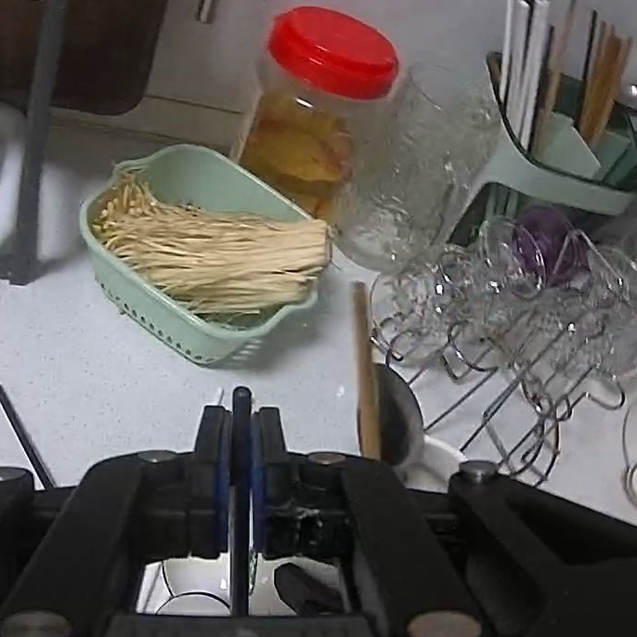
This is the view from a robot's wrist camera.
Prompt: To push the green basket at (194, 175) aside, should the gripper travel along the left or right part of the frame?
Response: left

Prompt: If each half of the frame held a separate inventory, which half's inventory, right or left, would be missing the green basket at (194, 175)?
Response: right

